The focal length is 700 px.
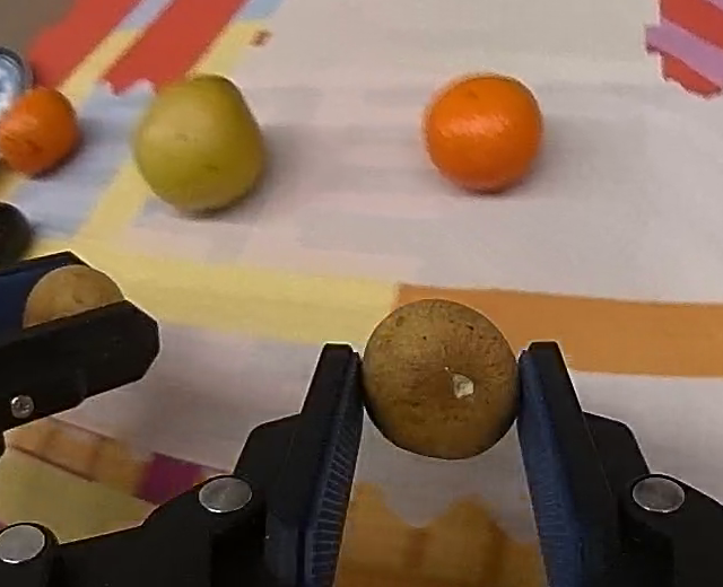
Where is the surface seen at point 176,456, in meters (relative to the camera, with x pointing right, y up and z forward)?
(-0.055, -0.049, 0.198)

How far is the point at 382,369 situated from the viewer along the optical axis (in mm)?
111

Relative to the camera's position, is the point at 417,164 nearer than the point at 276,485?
No

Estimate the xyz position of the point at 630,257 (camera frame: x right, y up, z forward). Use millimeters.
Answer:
(82, 9, 201)

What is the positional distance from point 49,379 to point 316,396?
5.9cm

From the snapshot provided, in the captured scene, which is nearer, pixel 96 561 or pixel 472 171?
pixel 96 561

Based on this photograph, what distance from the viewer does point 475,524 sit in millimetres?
167

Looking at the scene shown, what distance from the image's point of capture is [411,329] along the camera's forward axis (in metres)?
0.11

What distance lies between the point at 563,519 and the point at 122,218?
0.23m

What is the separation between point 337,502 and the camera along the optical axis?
0.09 meters

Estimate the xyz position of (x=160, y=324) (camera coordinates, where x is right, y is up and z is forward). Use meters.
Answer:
(-0.068, -0.012, 0.229)

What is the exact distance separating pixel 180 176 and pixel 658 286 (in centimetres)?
15.9

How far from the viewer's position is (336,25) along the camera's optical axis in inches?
12.51

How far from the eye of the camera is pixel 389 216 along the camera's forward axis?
235 mm

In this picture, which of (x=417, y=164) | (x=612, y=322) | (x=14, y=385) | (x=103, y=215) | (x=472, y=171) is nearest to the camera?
(x=14, y=385)

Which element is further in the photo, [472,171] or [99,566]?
[472,171]

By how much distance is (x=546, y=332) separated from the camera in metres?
0.19

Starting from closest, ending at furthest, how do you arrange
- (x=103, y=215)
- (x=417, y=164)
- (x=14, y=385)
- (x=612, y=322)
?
1. (x=14, y=385)
2. (x=612, y=322)
3. (x=417, y=164)
4. (x=103, y=215)

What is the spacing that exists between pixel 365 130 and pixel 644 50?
0.12m

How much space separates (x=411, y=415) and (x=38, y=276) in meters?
0.10

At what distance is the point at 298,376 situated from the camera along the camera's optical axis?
8.09 inches

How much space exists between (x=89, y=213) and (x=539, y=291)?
0.18 meters

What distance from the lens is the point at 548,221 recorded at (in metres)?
0.22
